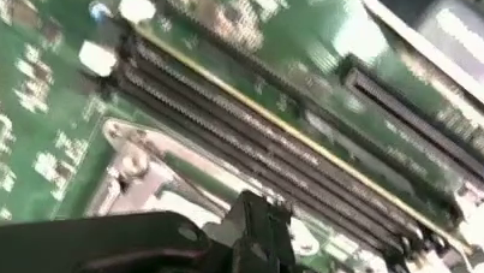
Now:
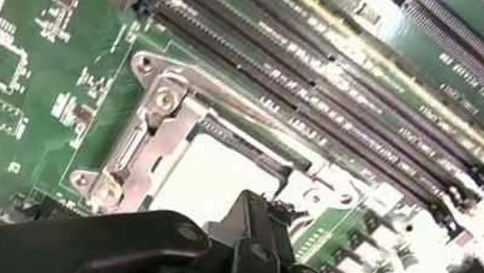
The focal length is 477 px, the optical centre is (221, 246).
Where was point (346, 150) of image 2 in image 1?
[302, 206]
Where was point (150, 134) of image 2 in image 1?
[122, 191]
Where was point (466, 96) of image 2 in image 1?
[413, 159]
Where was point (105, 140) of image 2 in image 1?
[83, 193]
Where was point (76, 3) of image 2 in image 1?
[50, 78]
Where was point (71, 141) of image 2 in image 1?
[53, 193]
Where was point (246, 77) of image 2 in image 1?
[206, 143]
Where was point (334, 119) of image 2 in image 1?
[290, 178]
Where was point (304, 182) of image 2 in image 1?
hidden
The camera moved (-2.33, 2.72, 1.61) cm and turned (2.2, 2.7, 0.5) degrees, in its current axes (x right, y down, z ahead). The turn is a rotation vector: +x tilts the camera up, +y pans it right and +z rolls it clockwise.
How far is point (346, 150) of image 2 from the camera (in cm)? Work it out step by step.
Match in image 1: (302, 206)
Lens distortion: small
Without the rotation = (302, 206) rotated by (-2.2, -2.7, -0.5) degrees = (279, 224)
Parallax in y = 224 − 150 = 74 px
Pixels from centre = 224 − 246 = -22 px
Depth = (focal length × move down − pixels from centre × move ahead) / parallax = (477 × 2.72 − (-22) × 1.61) / 74 = (1297.44 − (-35.42)) / 74 = 1332.86 / 74 = 18.0 cm
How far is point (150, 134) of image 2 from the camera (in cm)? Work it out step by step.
Match in image 1: (122, 191)
Lens distortion: small
Without the rotation = (122, 191) rotated by (-2.2, -2.7, -0.5) degrees = (98, 210)
Parallax in y = 210 − 134 = 76 px
Pixels from centre = 210 − 246 = -36 px
Depth = (focal length × move down − pixels from centre × move ahead) / parallax = (477 × 2.72 − (-36) × 1.61) / 76 = (1297.44 − (-57.96)) / 76 = 1355.4 / 76 = 17.8 cm
